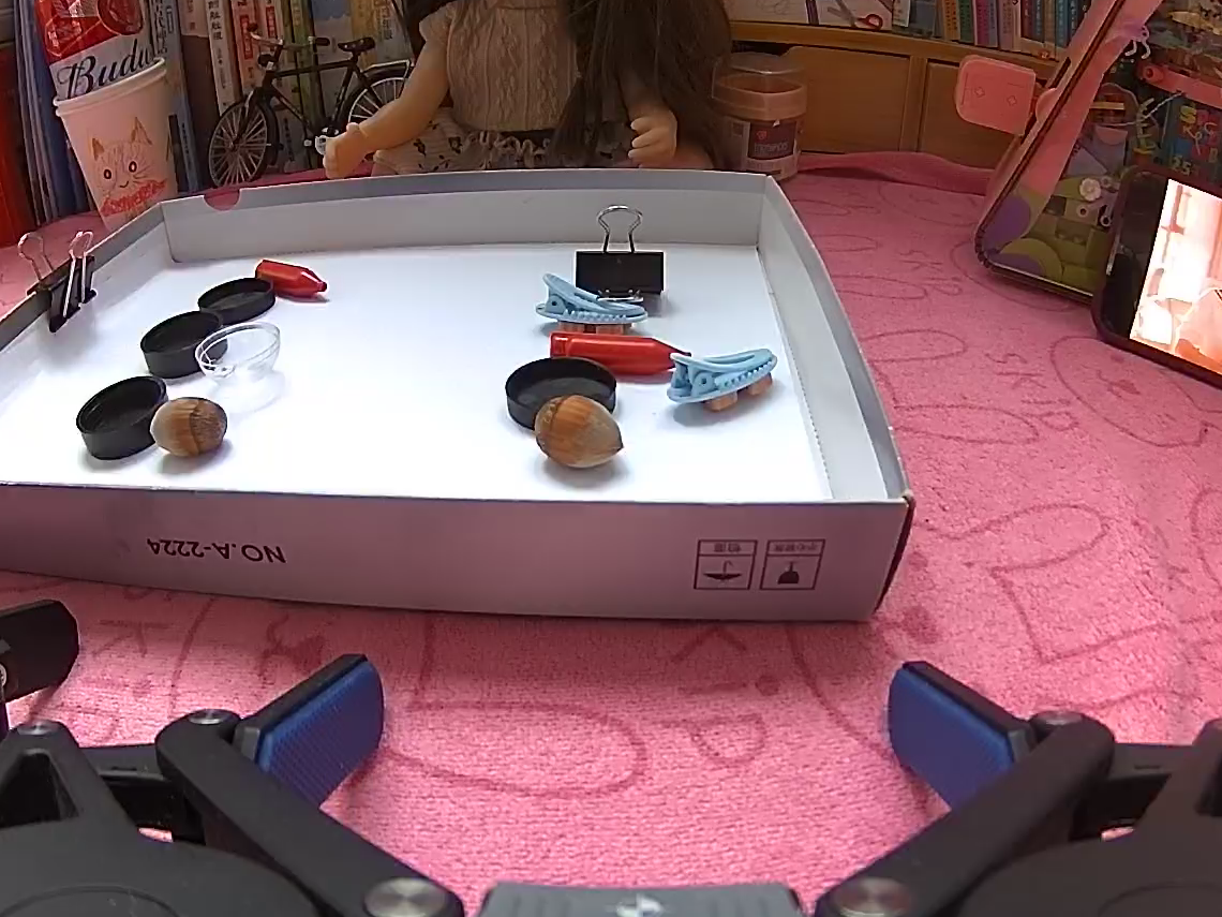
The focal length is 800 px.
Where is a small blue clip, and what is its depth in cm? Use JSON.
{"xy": [702, 378], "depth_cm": 23.9}
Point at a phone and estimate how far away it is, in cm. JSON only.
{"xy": [1220, 291], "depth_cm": 26.5}
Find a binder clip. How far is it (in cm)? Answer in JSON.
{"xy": [625, 271], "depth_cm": 29.3}
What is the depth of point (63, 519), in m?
0.160
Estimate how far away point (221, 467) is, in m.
0.217
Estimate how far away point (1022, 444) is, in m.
0.236
